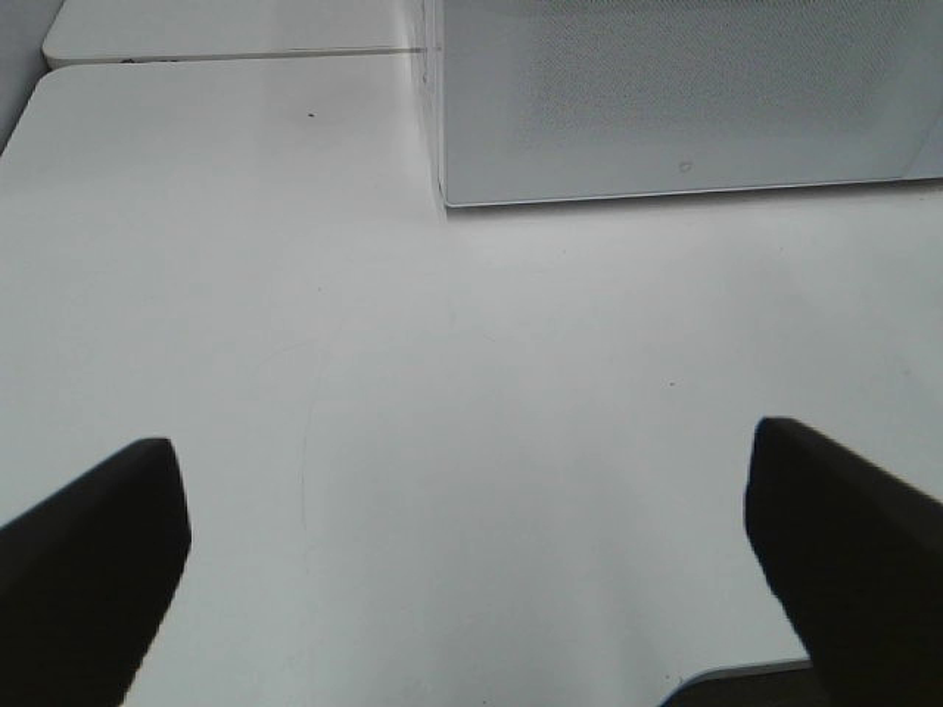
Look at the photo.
**Question:** Left or right of the claw is the microwave at pixel (x=678, y=89)?
1) left 2) right
**Answer:** 2

